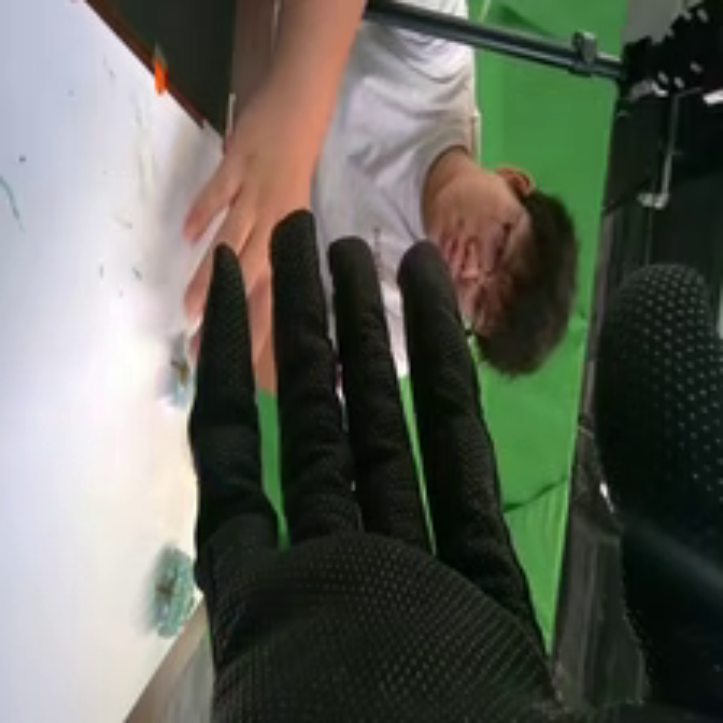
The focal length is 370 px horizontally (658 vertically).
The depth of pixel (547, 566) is 1.5 m.
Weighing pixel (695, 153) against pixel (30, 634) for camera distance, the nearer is pixel (30, 634).
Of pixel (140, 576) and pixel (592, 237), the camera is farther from pixel (592, 237).
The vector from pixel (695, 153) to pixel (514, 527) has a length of 1.9 m.
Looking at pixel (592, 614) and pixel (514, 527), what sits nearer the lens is pixel (514, 527).
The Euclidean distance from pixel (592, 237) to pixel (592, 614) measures 1.8 m.
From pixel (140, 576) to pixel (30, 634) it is 0.1 m.
